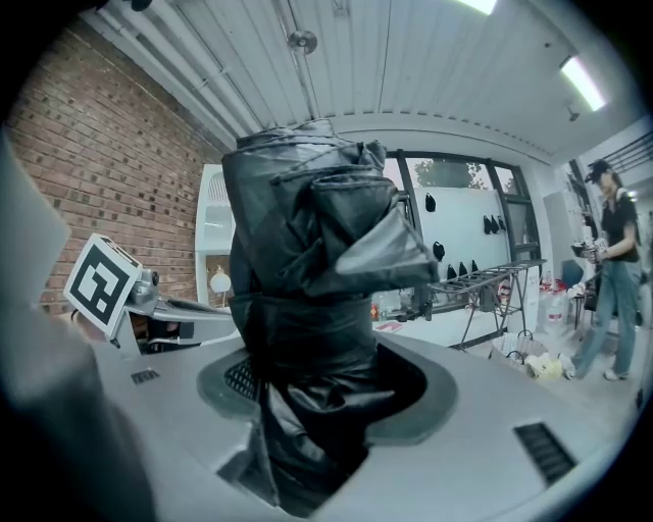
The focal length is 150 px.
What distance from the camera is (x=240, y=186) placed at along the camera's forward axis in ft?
0.210

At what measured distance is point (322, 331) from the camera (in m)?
0.069

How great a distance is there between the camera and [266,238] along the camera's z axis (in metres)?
0.067

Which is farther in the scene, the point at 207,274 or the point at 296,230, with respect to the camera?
the point at 207,274

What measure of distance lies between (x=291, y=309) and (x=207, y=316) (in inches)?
5.00

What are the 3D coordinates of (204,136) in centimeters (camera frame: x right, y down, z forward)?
(-117.0, -116.5, 98.9)

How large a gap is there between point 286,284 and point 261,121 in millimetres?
2296

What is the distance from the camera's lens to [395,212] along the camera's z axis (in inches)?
2.73

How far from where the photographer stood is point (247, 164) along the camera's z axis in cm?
6.2

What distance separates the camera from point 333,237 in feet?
0.217

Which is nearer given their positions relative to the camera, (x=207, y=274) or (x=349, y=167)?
(x=349, y=167)

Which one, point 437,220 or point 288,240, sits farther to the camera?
point 437,220

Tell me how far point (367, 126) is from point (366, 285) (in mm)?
2193

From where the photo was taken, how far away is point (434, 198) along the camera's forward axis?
173.9cm

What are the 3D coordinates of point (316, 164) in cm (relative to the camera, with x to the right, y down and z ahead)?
(-0.5, -4.6, 6.8)

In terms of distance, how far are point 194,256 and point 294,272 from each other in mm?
1412

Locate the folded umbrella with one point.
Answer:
[306,275]

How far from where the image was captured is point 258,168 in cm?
6.3
